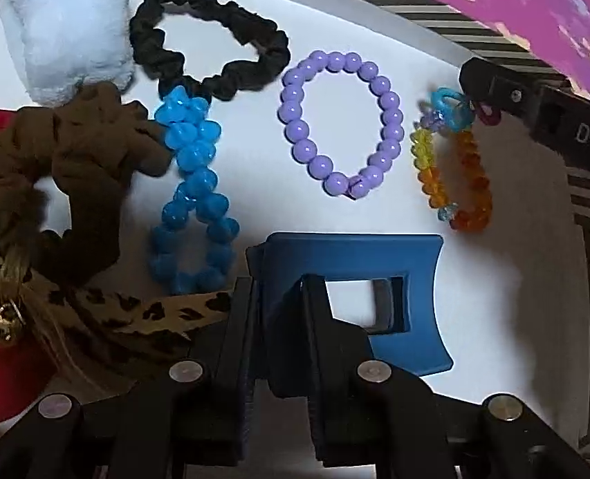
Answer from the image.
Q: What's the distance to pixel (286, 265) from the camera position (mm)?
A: Approx. 127 millimetres.
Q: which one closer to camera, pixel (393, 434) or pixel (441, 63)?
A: Pixel (393, 434).
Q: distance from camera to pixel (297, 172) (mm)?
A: Approx. 169 millimetres.
